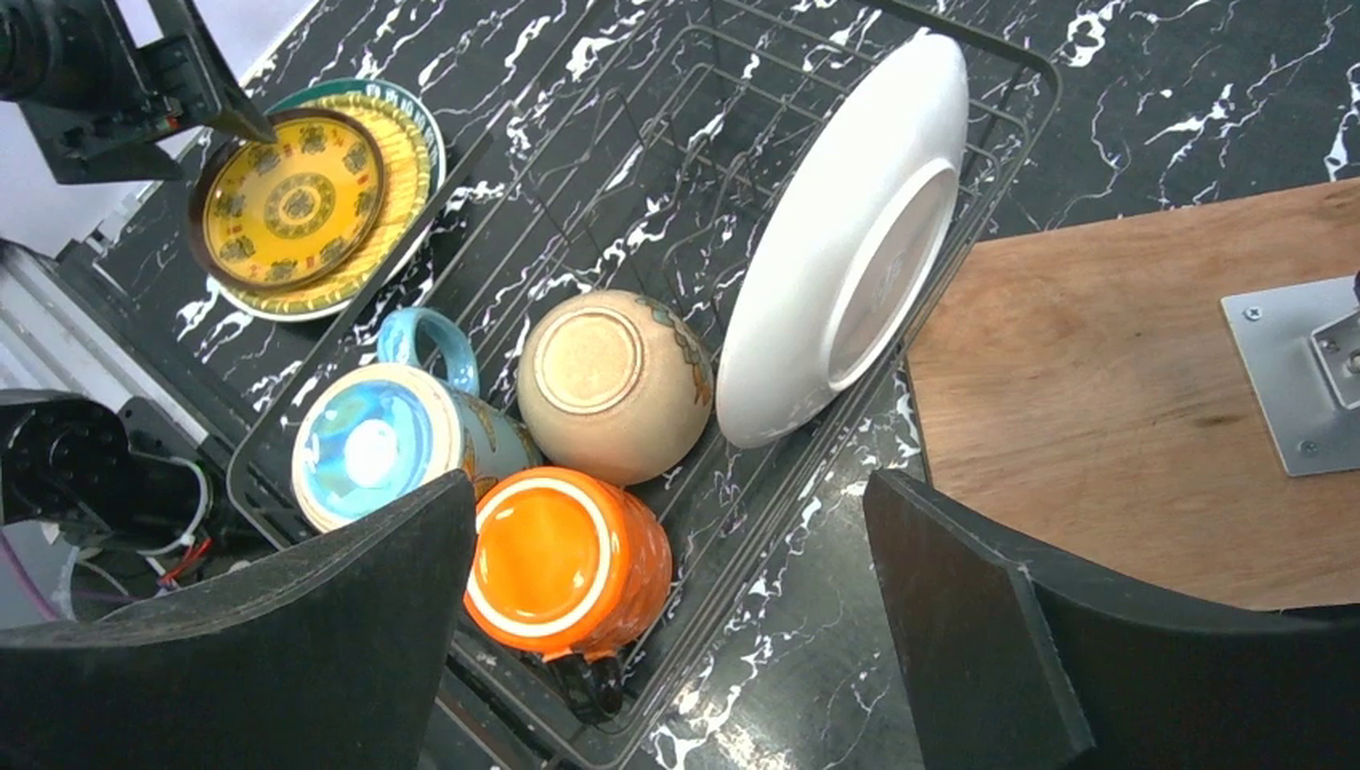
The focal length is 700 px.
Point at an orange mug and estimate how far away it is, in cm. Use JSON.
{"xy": [568, 581], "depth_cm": 30.5}
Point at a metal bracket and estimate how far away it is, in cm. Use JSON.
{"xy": [1296, 321], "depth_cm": 36.5}
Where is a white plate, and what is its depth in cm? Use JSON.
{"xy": [852, 239], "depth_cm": 26.0}
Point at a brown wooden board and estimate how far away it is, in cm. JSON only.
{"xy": [1092, 424], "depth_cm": 37.3}
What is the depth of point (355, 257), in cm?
48.4
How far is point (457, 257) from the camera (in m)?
0.49
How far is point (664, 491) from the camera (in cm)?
42.1
